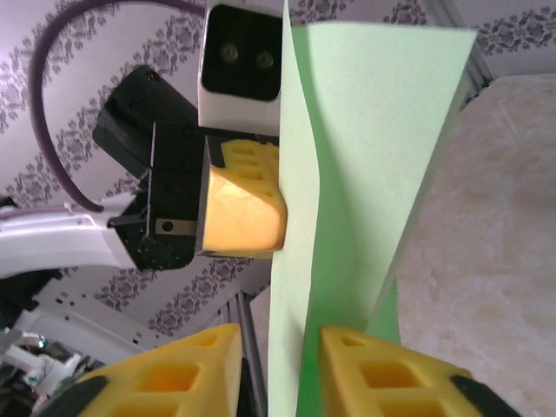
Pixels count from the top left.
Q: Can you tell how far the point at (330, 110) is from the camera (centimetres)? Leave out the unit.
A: 8.7
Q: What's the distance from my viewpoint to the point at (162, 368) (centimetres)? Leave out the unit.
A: 7.0
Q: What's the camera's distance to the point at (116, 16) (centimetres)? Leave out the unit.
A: 59.9
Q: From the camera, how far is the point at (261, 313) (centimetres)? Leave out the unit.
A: 69.3
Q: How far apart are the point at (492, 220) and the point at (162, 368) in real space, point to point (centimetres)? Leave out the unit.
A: 49.8
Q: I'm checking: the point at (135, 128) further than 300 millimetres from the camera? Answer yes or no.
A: No.
